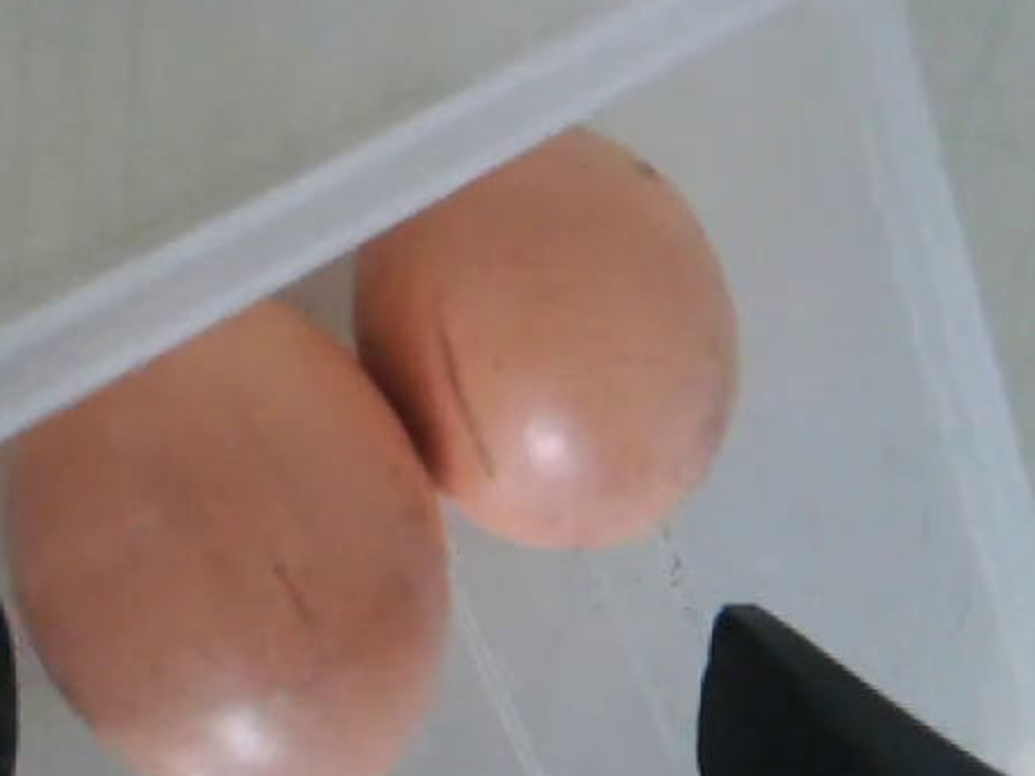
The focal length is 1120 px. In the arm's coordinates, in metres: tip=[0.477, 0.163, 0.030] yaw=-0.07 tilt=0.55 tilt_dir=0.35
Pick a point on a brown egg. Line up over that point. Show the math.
Brown egg: at (228, 542)
Where the gripper would land: (377, 677)
Offset right in the image ≈ -0.021 m
Offset up in the image ≈ 0.020 m
Image right, in the arm's axes = (cos(yaw), sin(yaw)) = (cos(-0.07), sin(-0.07)) = (0.998, -0.070)
Image up, in the arm's axes = (-sin(yaw), cos(yaw)) = (0.070, 0.998)
Move = offset right × image right + offset up × image up = -0.021 × (0.998, -0.070) + 0.020 × (0.070, 0.998) = (-0.020, 0.021) m
Target = tip + move = (0.477, 0.163) + (-0.020, 0.021) = (0.457, 0.184) m
Length of the move = √((-0.020)² + 0.021²) = 0.029 m
Lined up to begin with (within 0.02 m)? 0.029 ≥ 0.02, so no
